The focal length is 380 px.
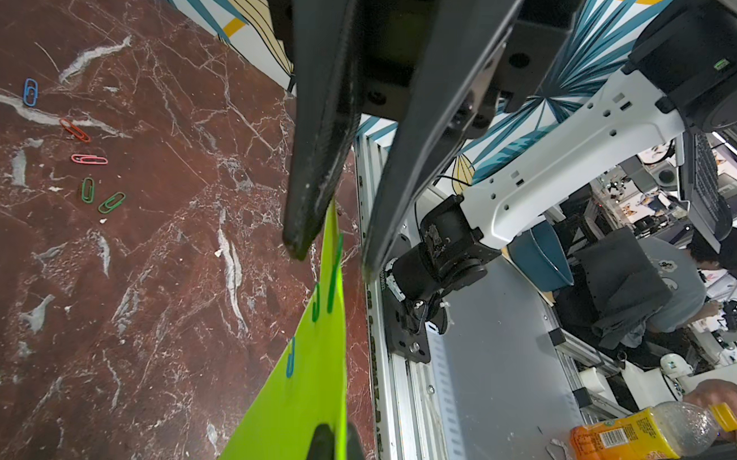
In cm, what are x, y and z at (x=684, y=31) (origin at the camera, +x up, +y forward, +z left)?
(15.2, 33.2, -25.4)

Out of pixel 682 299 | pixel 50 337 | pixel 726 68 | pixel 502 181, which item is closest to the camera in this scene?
pixel 50 337

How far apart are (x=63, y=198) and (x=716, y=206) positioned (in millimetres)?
1075

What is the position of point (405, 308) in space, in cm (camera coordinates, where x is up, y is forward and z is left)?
(-9.7, 51.2, -4.5)

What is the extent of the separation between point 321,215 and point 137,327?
9.39 inches

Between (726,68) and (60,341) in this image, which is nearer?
(60,341)

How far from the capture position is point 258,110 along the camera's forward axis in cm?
53.3

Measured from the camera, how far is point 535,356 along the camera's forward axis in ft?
2.444

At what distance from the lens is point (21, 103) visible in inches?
11.48

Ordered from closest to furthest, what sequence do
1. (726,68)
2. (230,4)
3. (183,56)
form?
(726,68)
(183,56)
(230,4)

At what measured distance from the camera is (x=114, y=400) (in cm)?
24.1

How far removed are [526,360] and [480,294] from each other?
12.9 cm

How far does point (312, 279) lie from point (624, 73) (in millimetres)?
356

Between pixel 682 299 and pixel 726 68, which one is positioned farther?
pixel 682 299

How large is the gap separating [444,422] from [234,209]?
0.339 metres

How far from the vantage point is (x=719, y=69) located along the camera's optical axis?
0.316 m

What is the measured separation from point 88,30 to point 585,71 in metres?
0.752

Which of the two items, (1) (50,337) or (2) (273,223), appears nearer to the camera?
(1) (50,337)

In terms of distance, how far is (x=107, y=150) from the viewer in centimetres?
32.8

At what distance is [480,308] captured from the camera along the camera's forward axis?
0.687 metres

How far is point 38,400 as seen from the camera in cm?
21.3

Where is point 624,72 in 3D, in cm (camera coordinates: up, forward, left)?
(13.5, 36.7, -23.0)

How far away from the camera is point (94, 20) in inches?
15.59
